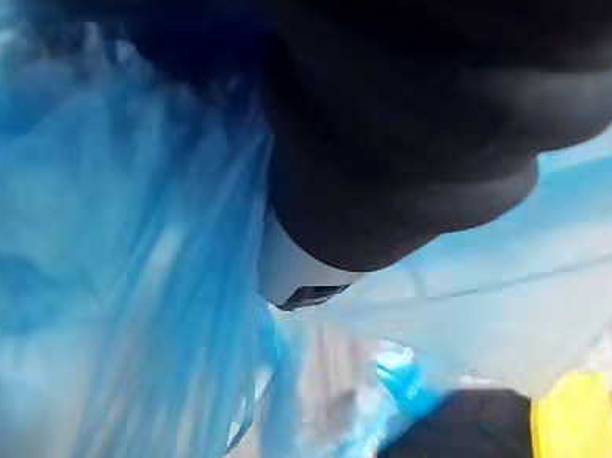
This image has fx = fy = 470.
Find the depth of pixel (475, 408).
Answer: Approximately 83.3 cm.
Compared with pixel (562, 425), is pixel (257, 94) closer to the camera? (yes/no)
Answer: Yes.
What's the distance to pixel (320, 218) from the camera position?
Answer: Roughly 7.7 cm from the viewpoint.
